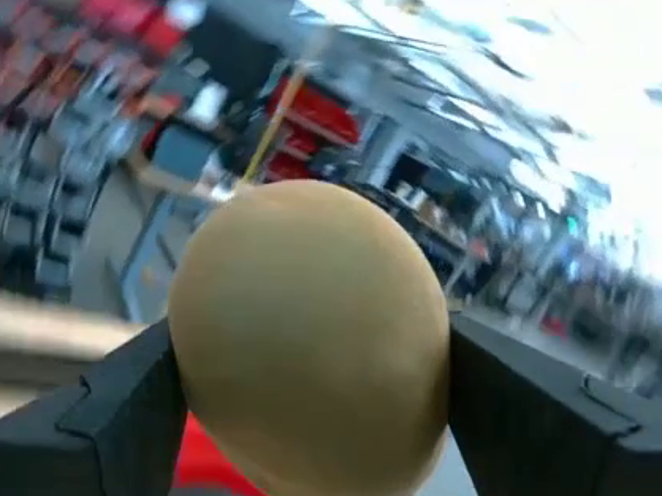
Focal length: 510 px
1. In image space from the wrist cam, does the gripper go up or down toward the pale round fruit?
up
